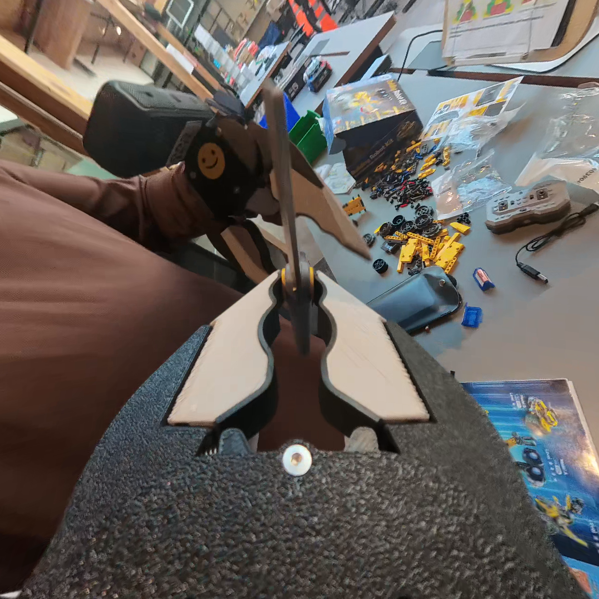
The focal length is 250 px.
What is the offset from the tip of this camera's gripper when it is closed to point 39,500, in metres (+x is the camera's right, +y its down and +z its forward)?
(-0.198, 0.167, 0.039)

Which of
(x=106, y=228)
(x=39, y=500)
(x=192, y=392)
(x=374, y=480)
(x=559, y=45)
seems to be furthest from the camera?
(x=559, y=45)

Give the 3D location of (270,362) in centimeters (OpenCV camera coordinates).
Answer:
(-0.9, 2.0, 7.9)

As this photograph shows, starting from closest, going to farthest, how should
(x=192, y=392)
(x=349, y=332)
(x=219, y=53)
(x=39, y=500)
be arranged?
(x=192, y=392) < (x=349, y=332) < (x=39, y=500) < (x=219, y=53)

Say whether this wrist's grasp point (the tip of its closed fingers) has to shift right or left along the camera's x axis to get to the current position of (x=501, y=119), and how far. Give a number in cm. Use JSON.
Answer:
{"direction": "right", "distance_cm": 41.6}

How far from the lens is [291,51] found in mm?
2821

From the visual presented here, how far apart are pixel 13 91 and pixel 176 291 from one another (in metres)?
1.361

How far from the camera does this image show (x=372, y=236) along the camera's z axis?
66.0cm

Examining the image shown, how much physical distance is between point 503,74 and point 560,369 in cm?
71.6

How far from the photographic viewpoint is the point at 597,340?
0.267 m

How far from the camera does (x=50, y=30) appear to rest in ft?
12.555

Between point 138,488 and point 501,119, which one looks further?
point 501,119

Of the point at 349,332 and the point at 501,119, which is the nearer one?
the point at 349,332

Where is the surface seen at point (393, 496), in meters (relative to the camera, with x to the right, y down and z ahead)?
(0.017, 0.037, 0.047)

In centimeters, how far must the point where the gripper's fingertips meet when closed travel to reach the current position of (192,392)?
9.7

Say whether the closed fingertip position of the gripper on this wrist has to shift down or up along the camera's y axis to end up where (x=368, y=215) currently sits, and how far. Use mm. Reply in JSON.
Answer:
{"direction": "up", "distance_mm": 228}

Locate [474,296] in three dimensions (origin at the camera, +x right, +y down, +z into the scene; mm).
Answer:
(306, -6, 439)

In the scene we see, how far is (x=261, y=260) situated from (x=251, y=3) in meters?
7.044

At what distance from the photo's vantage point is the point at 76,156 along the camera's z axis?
10.638 feet

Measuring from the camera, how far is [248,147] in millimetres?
186

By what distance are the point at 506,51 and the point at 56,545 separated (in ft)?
2.803

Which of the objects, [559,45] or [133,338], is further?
[559,45]

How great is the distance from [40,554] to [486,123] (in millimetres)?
890

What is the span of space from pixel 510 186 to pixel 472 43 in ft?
1.255

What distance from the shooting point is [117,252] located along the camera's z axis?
30.2 cm

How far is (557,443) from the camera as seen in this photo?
0.253 metres

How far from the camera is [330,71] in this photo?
1.202m
